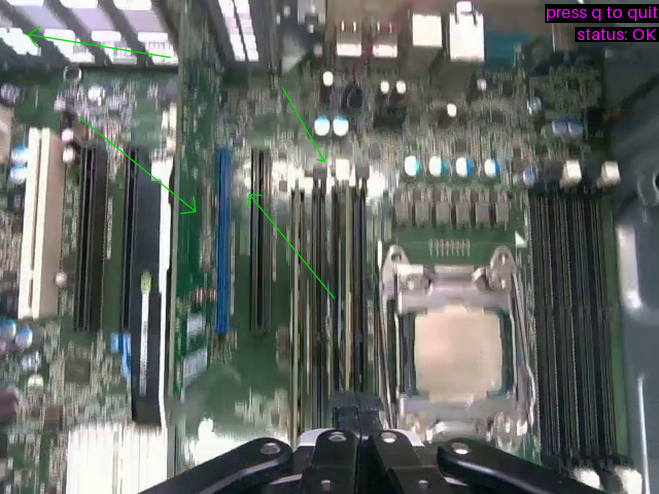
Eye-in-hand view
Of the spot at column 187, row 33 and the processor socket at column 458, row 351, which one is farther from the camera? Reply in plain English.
The processor socket at column 458, row 351 lies farther out.

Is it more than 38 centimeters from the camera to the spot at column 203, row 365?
No

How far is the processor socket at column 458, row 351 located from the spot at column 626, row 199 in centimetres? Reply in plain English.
Around 12.0 centimeters, point to point.

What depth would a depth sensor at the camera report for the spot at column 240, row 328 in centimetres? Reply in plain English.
Depth: 19.9 centimeters.

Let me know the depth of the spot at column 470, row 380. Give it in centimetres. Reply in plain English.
It's about 19.6 centimeters away.

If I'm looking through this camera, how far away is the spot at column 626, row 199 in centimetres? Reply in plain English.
It's 21.0 centimeters away.

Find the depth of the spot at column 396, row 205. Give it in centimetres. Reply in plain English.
Roughly 20.5 centimeters.

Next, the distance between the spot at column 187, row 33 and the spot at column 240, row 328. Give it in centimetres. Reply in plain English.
Roughly 12.8 centimeters in a straight line.

